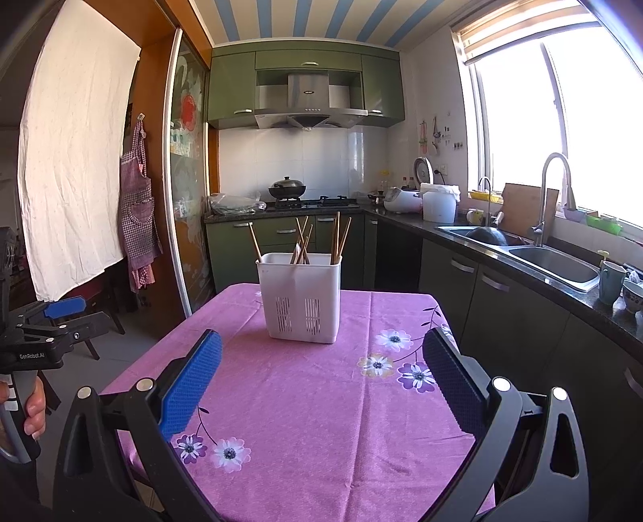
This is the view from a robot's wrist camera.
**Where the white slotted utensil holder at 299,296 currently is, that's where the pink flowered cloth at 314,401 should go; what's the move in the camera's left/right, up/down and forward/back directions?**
left 26 millimeters / up 139 millimeters / forward 105 millimeters

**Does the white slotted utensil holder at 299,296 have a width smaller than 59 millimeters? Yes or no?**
no

